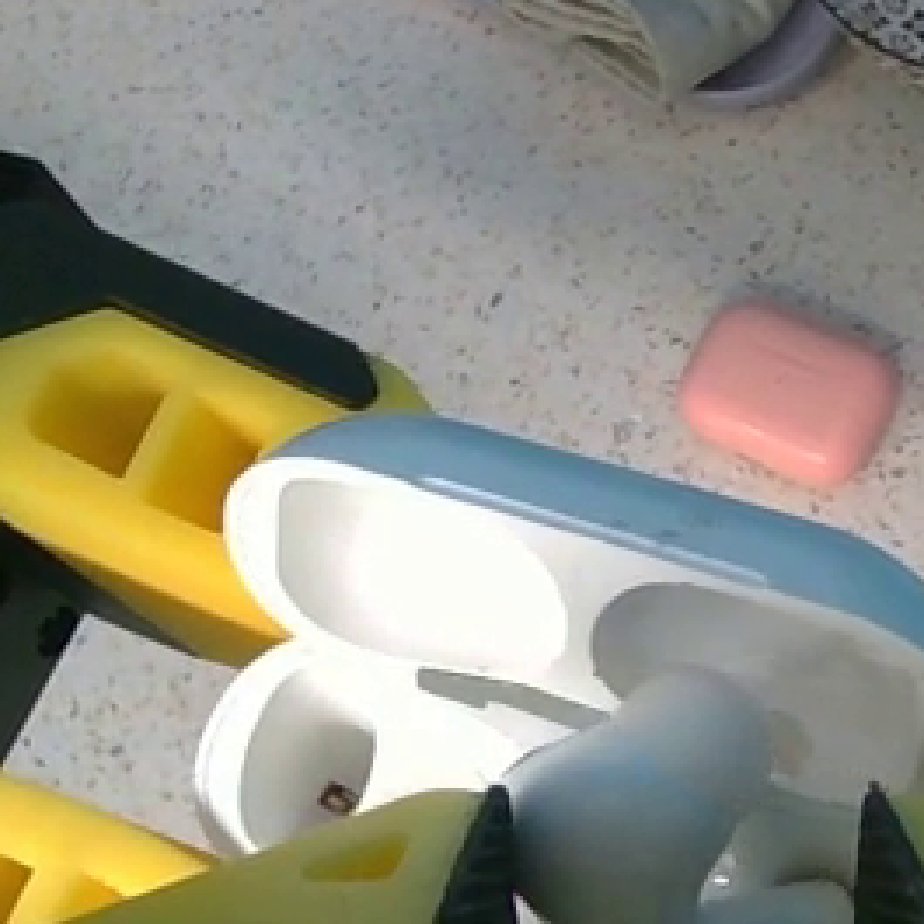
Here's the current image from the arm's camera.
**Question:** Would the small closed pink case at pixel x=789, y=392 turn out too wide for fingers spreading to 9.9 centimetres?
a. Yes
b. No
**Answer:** b.

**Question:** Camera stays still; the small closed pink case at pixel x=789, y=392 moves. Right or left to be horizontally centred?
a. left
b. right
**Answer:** a.

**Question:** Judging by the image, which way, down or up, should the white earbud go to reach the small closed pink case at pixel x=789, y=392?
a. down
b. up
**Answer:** b.

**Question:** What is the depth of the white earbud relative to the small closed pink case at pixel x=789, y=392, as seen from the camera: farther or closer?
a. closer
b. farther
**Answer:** a.

